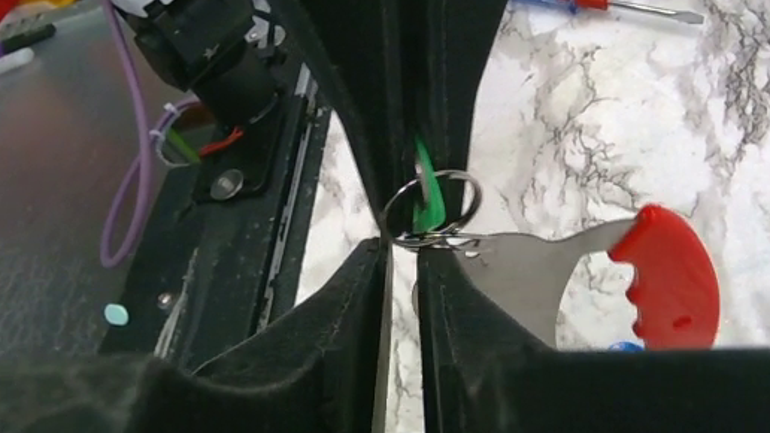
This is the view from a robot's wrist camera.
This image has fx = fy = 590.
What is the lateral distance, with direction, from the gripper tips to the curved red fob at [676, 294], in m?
0.084m to the right
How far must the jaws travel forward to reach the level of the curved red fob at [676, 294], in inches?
0.3in
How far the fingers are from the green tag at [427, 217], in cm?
3.0cm
